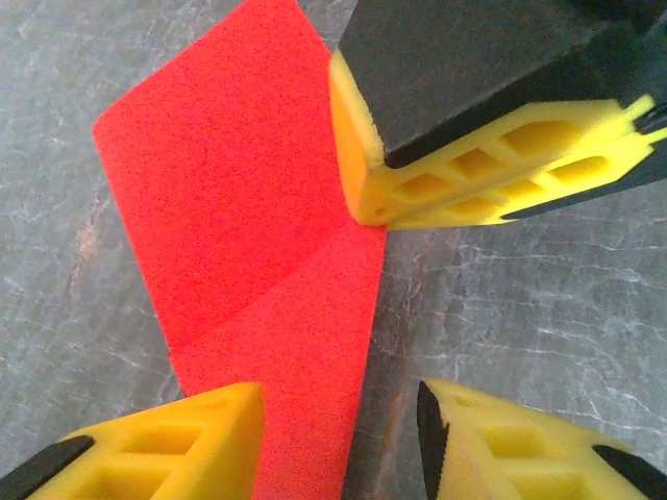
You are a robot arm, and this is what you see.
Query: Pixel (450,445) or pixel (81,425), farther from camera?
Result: Pixel (81,425)
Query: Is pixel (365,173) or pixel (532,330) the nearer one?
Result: Pixel (365,173)
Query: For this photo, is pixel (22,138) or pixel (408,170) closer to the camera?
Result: Pixel (408,170)
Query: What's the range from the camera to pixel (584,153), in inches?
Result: 2.8 in
